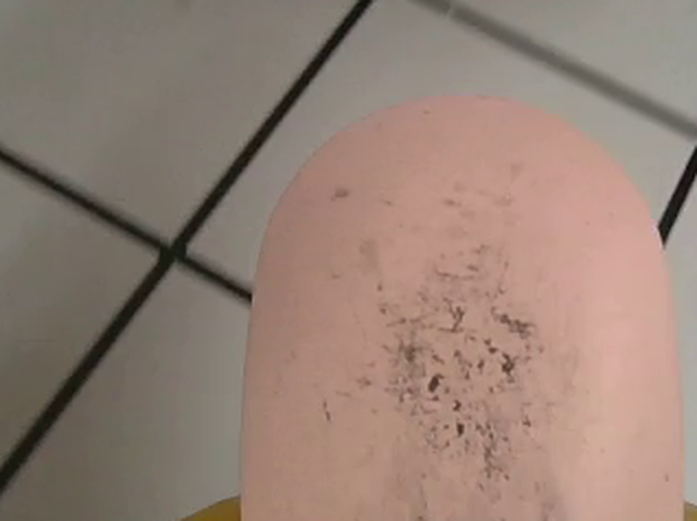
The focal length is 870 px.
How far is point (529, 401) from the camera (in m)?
0.074
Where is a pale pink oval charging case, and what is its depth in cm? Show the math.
Pixel: (463, 443)
Opposite edges: (244, 423), (680, 423)
Apparent size = 680 − 244 = 436 px
Actual size ≈ 3.9 cm
Depth = focal length × actual size / apparent size = 870 × 3.9 / 436 = 7.8 cm
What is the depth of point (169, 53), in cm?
22.6
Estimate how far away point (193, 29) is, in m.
0.230
